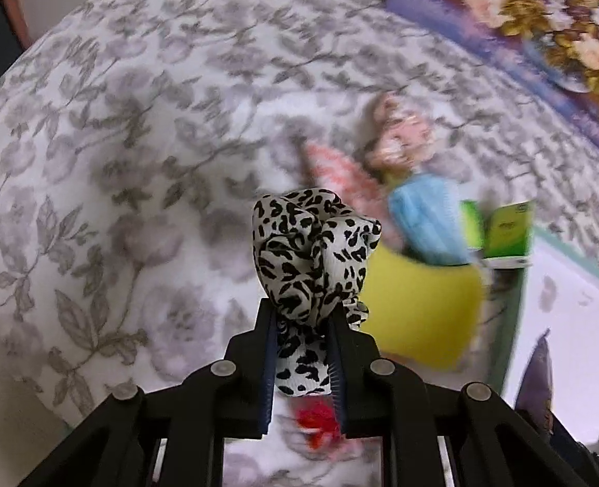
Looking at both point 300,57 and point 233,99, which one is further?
point 300,57

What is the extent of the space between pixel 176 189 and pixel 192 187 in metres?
0.014

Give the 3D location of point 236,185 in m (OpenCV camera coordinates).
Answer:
(-0.054, -0.050, 0.267)

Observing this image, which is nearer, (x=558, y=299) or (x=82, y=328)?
(x=82, y=328)

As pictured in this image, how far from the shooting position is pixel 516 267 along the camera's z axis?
0.827ft

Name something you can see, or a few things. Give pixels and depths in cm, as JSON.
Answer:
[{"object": "leopard-print scrunchie", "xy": [313, 259], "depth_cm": 12.0}, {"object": "orange-striped cloth", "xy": [335, 176], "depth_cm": 25.0}]

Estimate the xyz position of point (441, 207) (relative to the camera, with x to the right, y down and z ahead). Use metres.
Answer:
(0.108, -0.026, 0.225)

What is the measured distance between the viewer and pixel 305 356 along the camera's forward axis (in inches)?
4.79

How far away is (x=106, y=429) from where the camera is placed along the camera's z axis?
2.08 inches

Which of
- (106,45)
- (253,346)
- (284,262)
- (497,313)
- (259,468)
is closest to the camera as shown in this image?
(253,346)

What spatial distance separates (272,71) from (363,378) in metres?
0.336

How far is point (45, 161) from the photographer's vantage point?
0.247m

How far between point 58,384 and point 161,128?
0.834ft

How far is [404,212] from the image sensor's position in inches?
8.38

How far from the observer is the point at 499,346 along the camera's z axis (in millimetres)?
244

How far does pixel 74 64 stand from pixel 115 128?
0.544 ft

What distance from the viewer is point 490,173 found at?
1.034 feet

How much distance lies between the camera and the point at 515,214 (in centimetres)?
26.1
